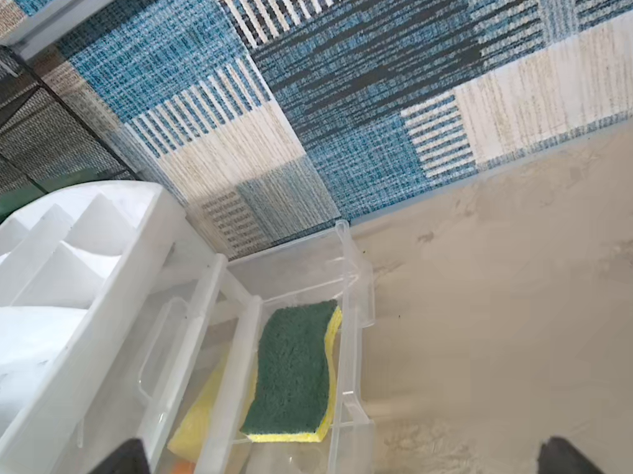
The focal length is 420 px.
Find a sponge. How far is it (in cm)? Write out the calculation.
Pixel: (291, 414)
Opposite edges: (285, 441), (300, 306)
Size in pixels = √((300 − 285)² + (441 − 306)²) = 136 px
True size ≈ 11.0 cm
Depth = focal length × true size ÷ size in pixels = 420 × 11.0 ÷ 136 = 34.0 cm
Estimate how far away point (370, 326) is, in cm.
46.3
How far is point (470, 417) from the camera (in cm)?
35.1
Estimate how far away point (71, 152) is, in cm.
61.6
